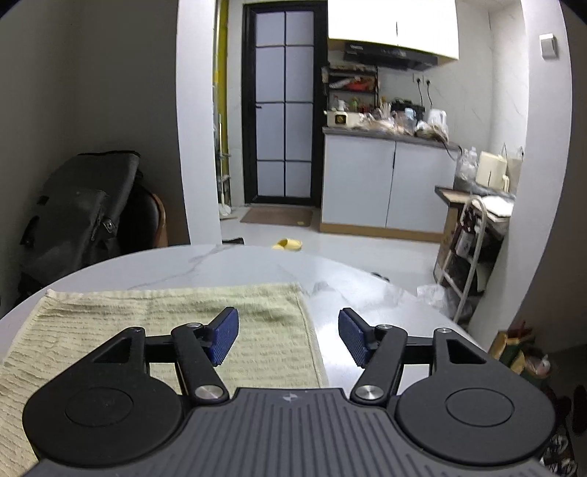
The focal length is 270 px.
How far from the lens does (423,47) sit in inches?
53.35

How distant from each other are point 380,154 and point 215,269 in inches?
65.99

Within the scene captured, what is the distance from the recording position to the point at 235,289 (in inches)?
11.43

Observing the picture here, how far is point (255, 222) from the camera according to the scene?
2232 millimetres

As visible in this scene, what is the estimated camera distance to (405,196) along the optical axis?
71.09 inches

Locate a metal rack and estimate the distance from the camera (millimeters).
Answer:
(477, 252), 931 millimeters

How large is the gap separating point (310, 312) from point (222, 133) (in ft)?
7.406

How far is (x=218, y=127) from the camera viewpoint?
6.769ft

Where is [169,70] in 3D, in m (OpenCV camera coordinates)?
(-0.317, -0.464, 0.548)

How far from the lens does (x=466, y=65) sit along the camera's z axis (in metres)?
1.616

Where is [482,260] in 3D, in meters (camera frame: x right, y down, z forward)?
(0.823, 0.050, 0.955)

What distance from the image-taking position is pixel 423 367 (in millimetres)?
185

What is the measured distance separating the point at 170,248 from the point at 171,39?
58.0 centimetres

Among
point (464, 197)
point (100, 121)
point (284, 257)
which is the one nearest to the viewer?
point (284, 257)

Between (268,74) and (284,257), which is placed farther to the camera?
(268,74)

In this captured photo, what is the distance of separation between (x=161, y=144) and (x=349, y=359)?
70.2 cm

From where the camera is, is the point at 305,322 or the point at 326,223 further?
the point at 326,223

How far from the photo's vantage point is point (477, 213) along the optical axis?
3.061ft

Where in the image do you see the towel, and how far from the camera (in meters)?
(154, 323), 0.235 meters
